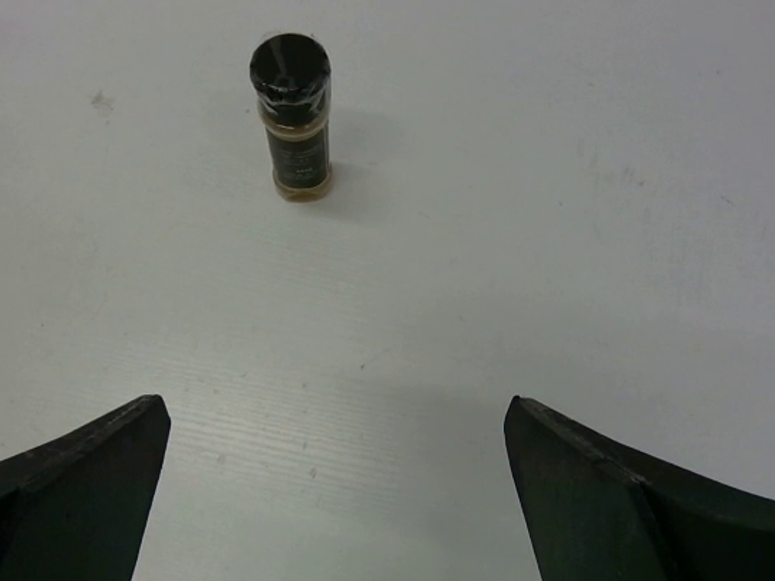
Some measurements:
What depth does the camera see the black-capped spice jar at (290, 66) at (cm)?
27.8
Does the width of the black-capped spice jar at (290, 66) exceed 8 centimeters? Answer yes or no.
No
